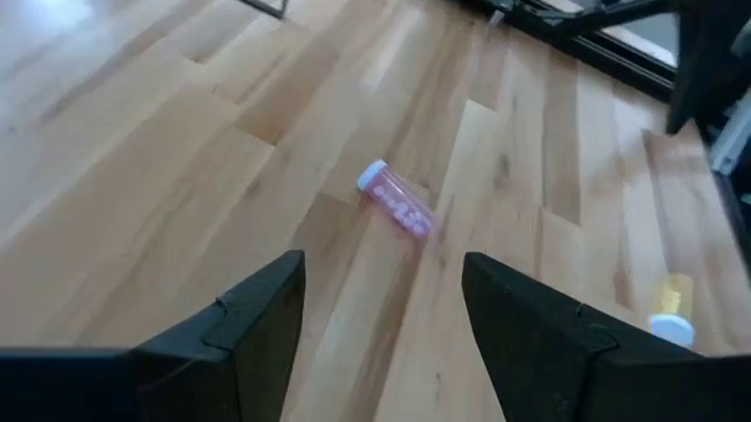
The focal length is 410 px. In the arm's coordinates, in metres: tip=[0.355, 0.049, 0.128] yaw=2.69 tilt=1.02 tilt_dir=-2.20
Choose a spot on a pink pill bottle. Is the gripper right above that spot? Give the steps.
Pink pill bottle: pixel (381, 183)
Going straight down, the gripper lands at: (300, 389)
Offset right in the image: about 0.045 m
Offset up in the image: about 0.142 m
Image right, in the arm's axes = (cos(yaw), sin(yaw)) = (cos(2.69), sin(2.69)) = (-0.900, 0.436)
Image up, in the arm's axes = (-sin(yaw), cos(yaw)) = (-0.436, -0.900)
Move = offset right * image right + offset up * image up = 0.045 * (-0.900, 0.436) + 0.142 * (-0.436, -0.900) = (-0.102, -0.108) m
Goal = tip + move = (0.355, 0.049) + (-0.102, -0.108) = (0.253, -0.059) m
Distance to move = sqrt((-0.102)^2 + (-0.108)^2) = 0.149 m
Lined up (within 0.02 m)? 0.149 >= 0.02, so no
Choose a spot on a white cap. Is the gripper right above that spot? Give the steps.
White cap: pixel (669, 326)
Going straight down, the gripper lands at: (300, 389)
Offset right in the image: about 0.271 m
Offset up in the image: about 0.057 m
Image right, in the arm's axes = (cos(yaw), sin(yaw)) = (cos(2.69), sin(2.69)) = (-0.900, 0.436)
Image up, in the arm's axes = (-sin(yaw), cos(yaw)) = (-0.436, -0.900)
Move = offset right * image right + offset up * image up = 0.271 * (-0.900, 0.436) + 0.057 * (-0.436, -0.900) = (-0.269, 0.067) m
Goal = tip + move = (0.355, 0.049) + (-0.269, 0.067) = (0.086, 0.116) m
Distance to move = sqrt((-0.269)^2 + 0.067^2) = 0.277 m
Lined up (within 0.02 m)? 0.277 >= 0.02, so no
